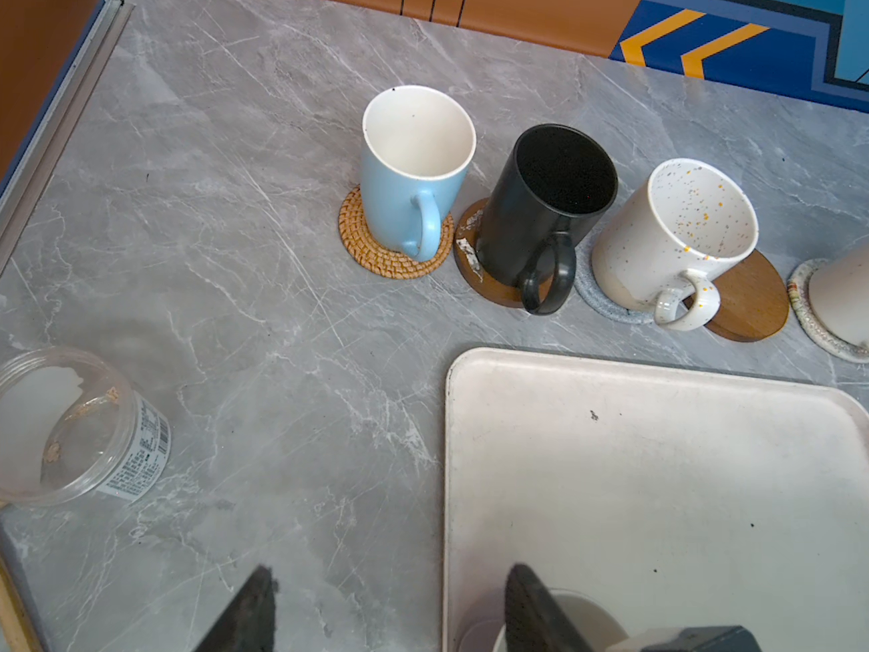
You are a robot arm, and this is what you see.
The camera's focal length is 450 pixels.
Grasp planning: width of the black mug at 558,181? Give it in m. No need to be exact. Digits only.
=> 0.07
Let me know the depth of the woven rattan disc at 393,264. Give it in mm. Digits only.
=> 398
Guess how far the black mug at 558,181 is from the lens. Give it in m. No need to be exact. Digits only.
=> 0.38
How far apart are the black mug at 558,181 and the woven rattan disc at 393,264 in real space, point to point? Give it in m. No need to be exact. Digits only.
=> 0.15
